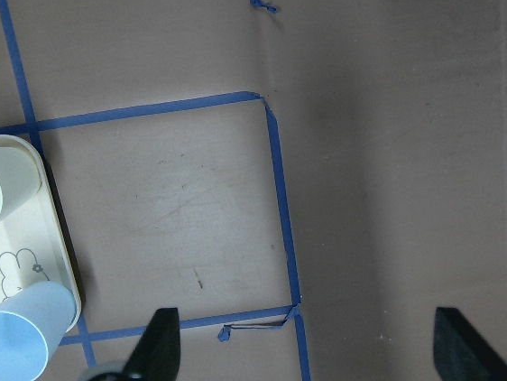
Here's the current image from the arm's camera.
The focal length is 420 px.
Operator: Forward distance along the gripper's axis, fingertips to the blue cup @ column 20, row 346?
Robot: 24.6 cm
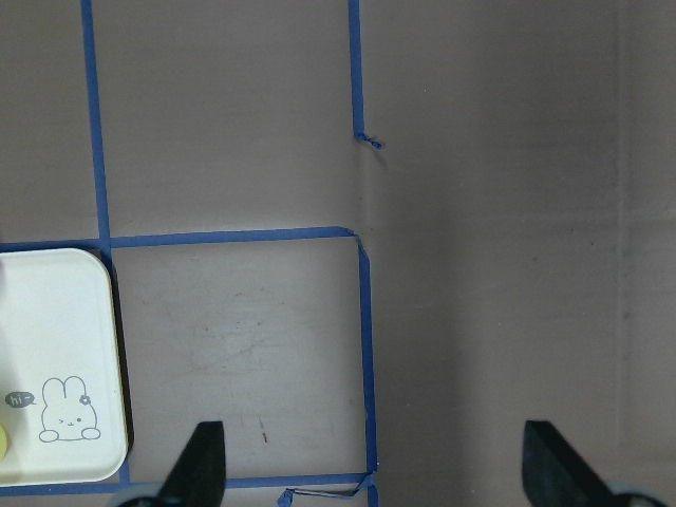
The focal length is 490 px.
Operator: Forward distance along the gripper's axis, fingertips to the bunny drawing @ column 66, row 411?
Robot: 29.2 cm
